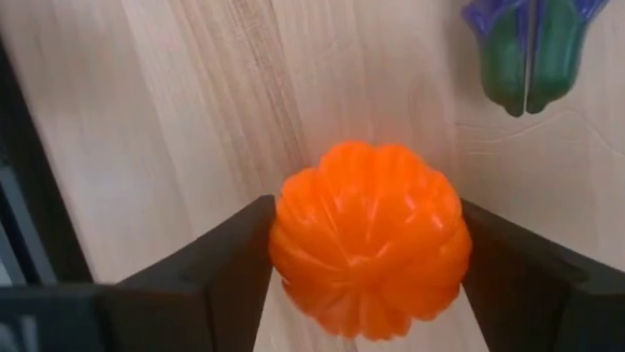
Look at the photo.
**Would you mind estimating how wide the orange toy fruit is?
a) 1.3 inches b) 2.6 inches c) 1.8 inches**
c) 1.8 inches

**Guess how far the orange toy fruit is from the lens.
a) 6.2 inches b) 3.0 inches**
b) 3.0 inches

